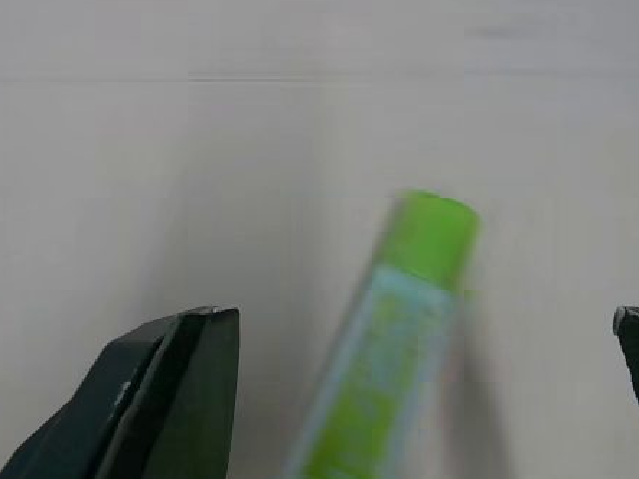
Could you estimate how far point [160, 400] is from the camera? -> 6.6cm
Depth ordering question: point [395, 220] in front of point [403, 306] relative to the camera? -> no
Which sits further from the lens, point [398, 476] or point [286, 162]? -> point [286, 162]
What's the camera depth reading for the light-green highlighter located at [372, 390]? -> 14.7cm
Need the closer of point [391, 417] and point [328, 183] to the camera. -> point [391, 417]
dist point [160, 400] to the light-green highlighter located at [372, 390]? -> 9.0cm
